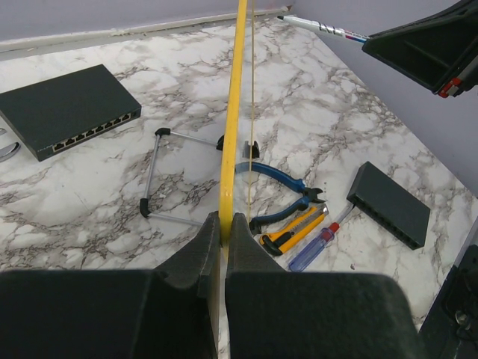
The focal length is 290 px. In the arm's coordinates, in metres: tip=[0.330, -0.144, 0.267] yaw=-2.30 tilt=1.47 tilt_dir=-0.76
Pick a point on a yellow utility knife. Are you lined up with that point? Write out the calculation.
Yellow utility knife: at (278, 242)
Where the gripper would land if it went straight down: (228, 220)
Offset right in the image ≈ 0.144 m
Offset up in the image ≈ 0.097 m, ignoring height (the point only appears below the landing spot because of the viewpoint)
Image right, in the arm's axes = (cos(yaw), sin(yaw)) = (cos(-2.30), sin(-2.30)) = (-0.666, -0.746)
Image up, in the arm's axes = (-sin(yaw), cos(yaw)) = (0.746, -0.666)
Move = offset right × image right + offset up × image up = 0.144 × (-0.666, -0.746) + 0.097 × (0.746, -0.666) = (-0.024, -0.172) m
Target = tip + move = (0.330, -0.144) + (-0.024, -0.172) = (0.306, -0.316) m
Distance to move = √((-0.024)² + (-0.172)²) = 0.174 m
Lined up (within 0.02 m)? 0.174 ≥ 0.02, so no
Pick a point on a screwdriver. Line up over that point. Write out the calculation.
Screwdriver: at (312, 250)
Where the gripper would land if it went straight down: (228, 220)
Offset right in the image ≈ 0.205 m
Offset up in the image ≈ 0.096 m, ignoring height (the point only appears below the landing spot because of the viewpoint)
Image right, in the arm's axes = (cos(yaw), sin(yaw)) = (cos(-2.30), sin(-2.30)) = (-0.666, -0.746)
Image up, in the arm's axes = (-sin(yaw), cos(yaw)) = (0.746, -0.666)
Move = offset right × image right + offset up × image up = 0.205 × (-0.666, -0.746) + 0.096 × (0.746, -0.666) = (-0.065, -0.217) m
Target = tip + move = (0.330, -0.144) + (-0.065, -0.217) = (0.265, -0.361) m
Distance to move = √((-0.065)² + (-0.217)²) = 0.227 m
Lined up before the move (within 0.02 m)? 0.227 ≥ 0.02, so no
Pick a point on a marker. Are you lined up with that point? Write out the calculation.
Marker: at (321, 29)
Where the gripper would land if it went straight down: (228, 220)
Offset right in the image ≈ 0.090 m
Offset up in the image ≈ 0.222 m
Image right, in the arm's axes = (cos(yaw), sin(yaw)) = (cos(-2.30), sin(-2.30)) = (-0.666, -0.746)
Image up, in the arm's axes = (-sin(yaw), cos(yaw)) = (0.746, -0.666)
Move = offset right × image right + offset up × image up = 0.090 × (-0.666, -0.746) + 0.222 × (0.746, -0.666) = (0.106, -0.215) m
Target = tip + move = (0.330, -0.144) + (0.106, -0.215) = (0.436, -0.359) m
Distance to move = √(0.106² + (-0.215)²) = 0.240 m
Lined up (within 0.02 m)? 0.240 ≥ 0.02, so no
